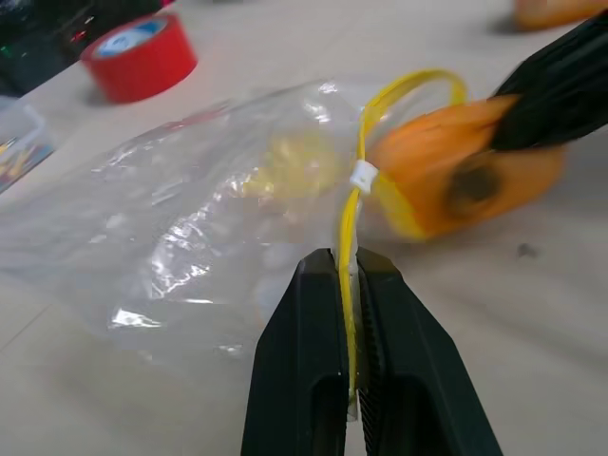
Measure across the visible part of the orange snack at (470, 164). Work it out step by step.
Real span: about 4.6 cm
Opposite edges: (448, 108), (491, 217)
Span in the image = sqrt((491 - 448)^2 + (217 - 108)^2) = 117 px
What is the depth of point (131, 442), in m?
0.135
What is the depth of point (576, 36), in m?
0.125
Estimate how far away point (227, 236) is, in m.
0.189
